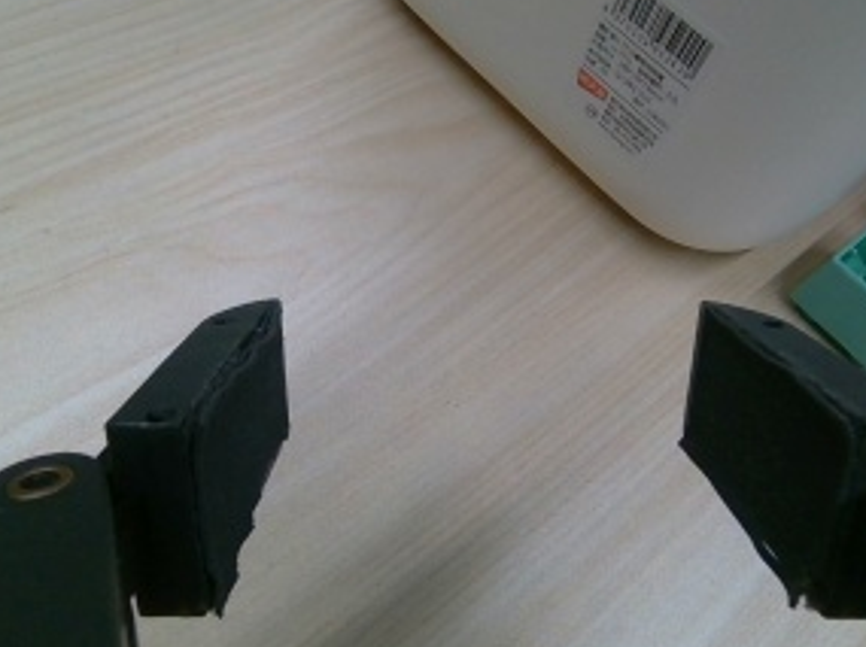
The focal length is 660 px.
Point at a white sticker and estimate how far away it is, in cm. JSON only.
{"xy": [651, 50], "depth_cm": 14.1}
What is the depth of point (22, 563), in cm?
5.4
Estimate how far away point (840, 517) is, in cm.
7.0
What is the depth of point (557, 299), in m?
0.173
